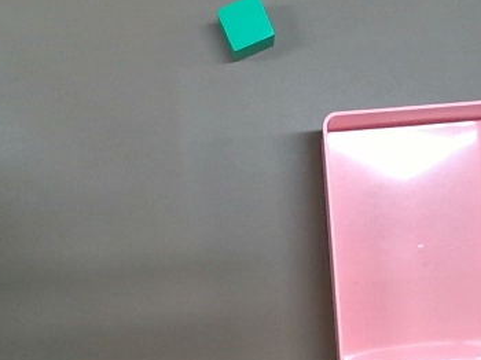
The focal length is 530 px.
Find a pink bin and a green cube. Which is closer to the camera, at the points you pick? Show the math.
Pink bin: pixel (445, 234), depth ≈ 64.6 cm
Green cube: pixel (243, 19), depth ≈ 57.4 cm
Comparison: 57.4 < 64.6
Answer: green cube
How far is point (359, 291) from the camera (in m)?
0.653
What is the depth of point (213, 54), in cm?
62.2
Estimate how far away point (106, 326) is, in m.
0.653
